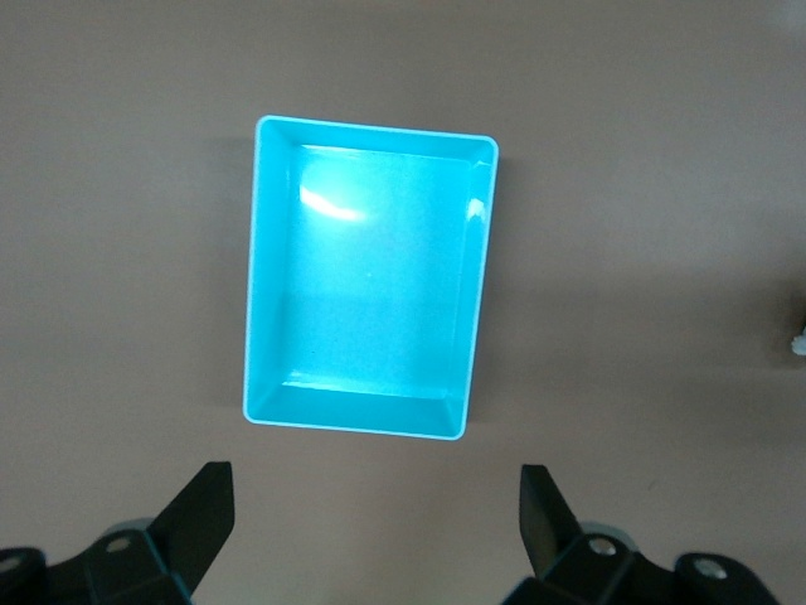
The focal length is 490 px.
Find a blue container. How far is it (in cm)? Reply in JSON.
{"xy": [370, 214], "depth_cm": 59.3}
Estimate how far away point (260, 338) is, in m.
0.545
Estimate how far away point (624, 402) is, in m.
0.634
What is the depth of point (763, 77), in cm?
57.6
